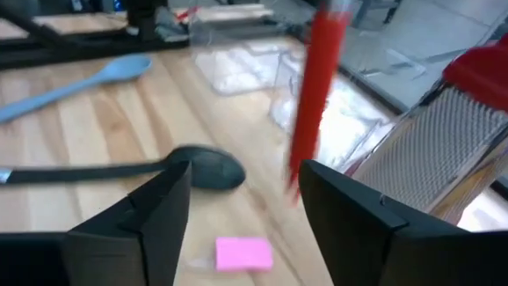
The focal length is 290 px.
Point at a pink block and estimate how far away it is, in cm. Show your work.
Pixel: (243, 253)
Edges: (215, 254), (272, 254)
Span in pixels = 272 − 215 = 57 px
Physical span ≈ 6.0 cm
Distance = focal length × physical span / span in pixels = 290 × 6.0 / 57 = 30.5 cm
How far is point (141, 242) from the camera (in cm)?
5.9
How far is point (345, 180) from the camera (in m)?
0.086
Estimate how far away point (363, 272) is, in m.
0.068
